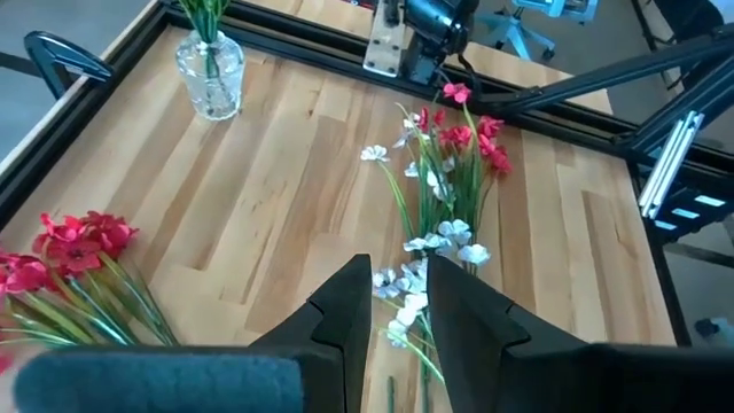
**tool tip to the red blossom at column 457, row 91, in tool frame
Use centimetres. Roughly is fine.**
10 cm to the right, 4 cm up, 40 cm forward.

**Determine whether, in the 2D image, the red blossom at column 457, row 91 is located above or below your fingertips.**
Above.

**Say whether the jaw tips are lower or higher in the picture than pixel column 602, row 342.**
Higher.

